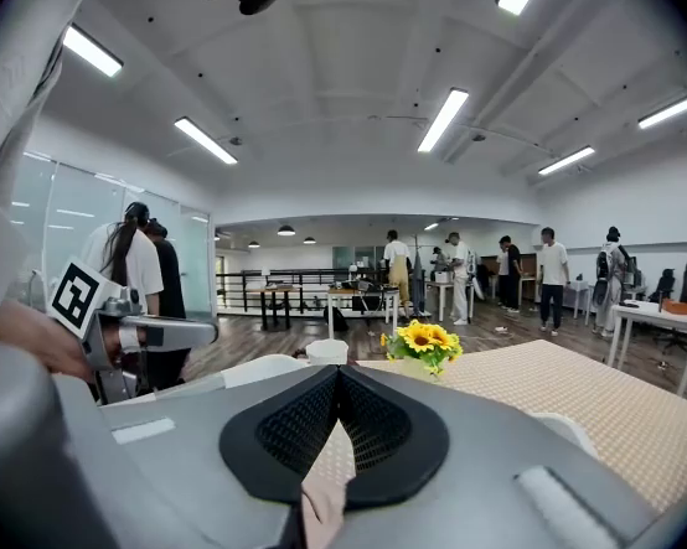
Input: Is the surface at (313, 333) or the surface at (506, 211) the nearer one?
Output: the surface at (313, 333)
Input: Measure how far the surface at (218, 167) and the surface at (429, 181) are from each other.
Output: 14.9 feet
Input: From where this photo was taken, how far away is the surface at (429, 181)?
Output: 11.1 feet
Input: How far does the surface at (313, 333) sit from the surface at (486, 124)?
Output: 14.1 feet
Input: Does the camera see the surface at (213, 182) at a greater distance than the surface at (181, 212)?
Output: yep
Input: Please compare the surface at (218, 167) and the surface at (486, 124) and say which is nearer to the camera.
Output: the surface at (486, 124)
